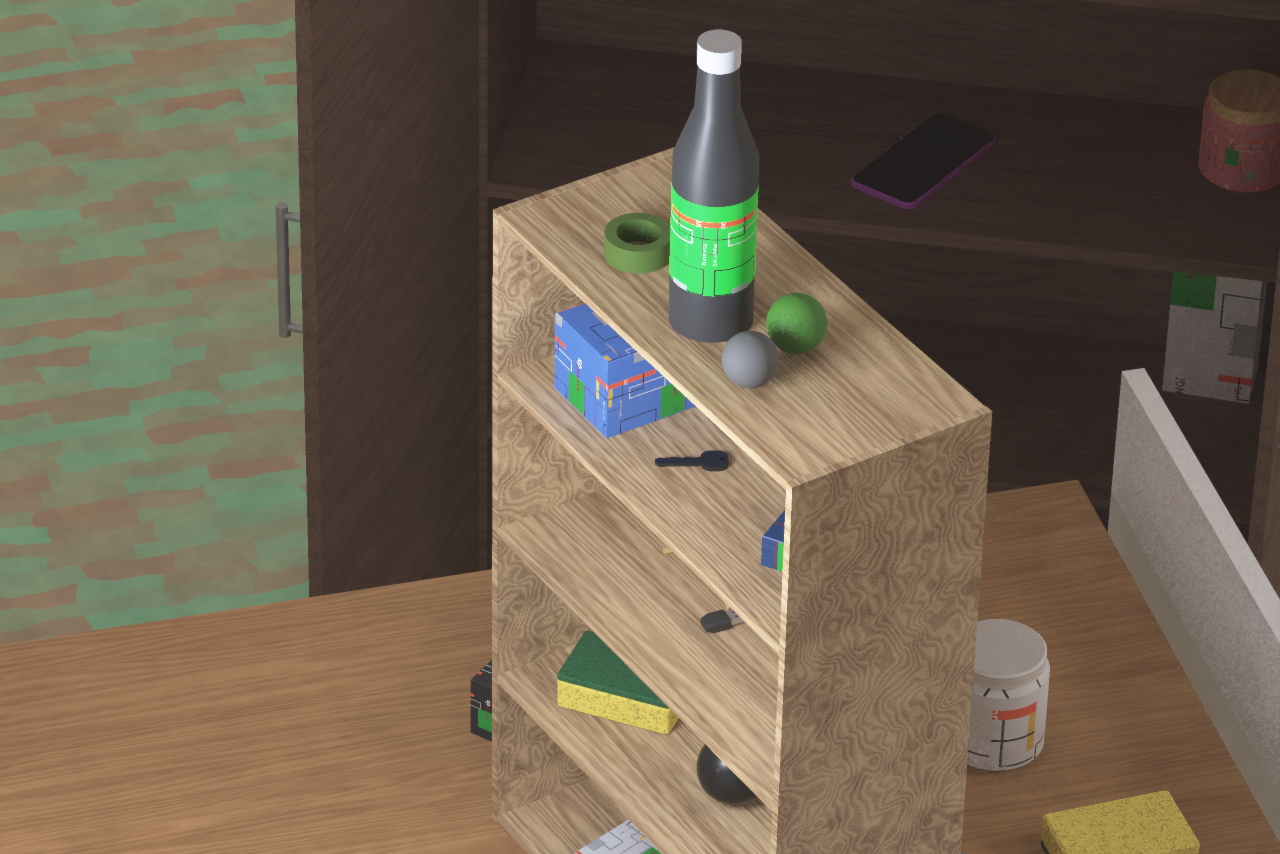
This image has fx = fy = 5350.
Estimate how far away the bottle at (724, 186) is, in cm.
371.4
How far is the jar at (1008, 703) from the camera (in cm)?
430.9
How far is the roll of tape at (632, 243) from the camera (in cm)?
378.6
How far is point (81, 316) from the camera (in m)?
6.09
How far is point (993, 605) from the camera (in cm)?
445.4
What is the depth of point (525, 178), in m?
5.25
